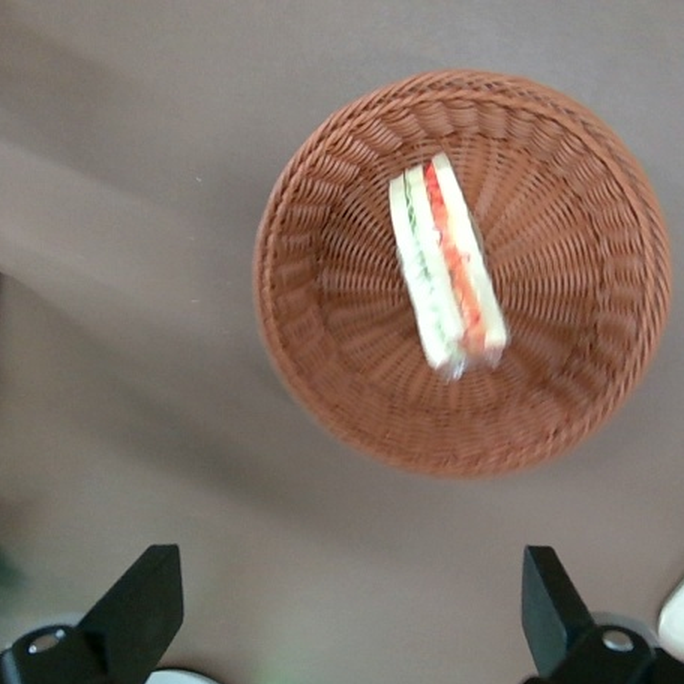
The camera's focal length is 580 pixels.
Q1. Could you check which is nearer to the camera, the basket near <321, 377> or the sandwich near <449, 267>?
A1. sandwich

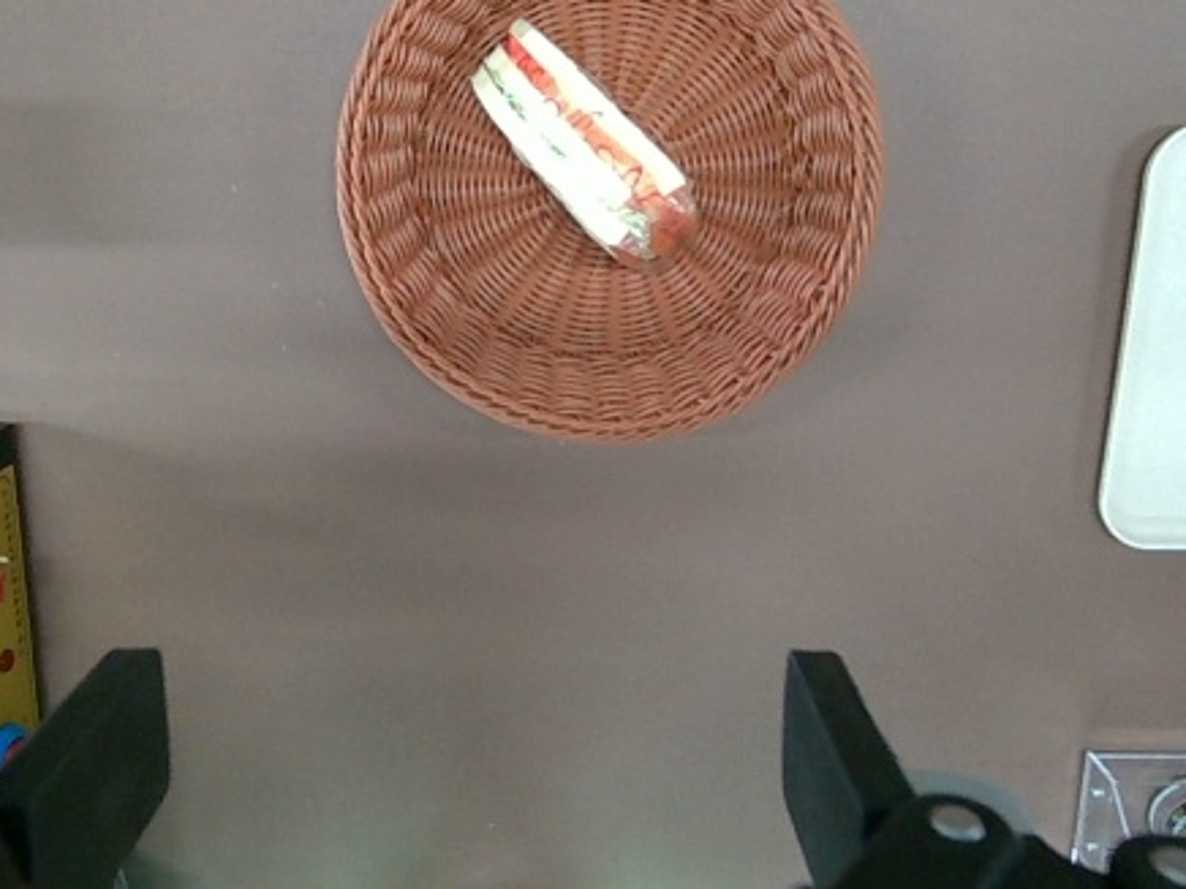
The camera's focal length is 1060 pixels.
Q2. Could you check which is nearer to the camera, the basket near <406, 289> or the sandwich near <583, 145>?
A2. sandwich

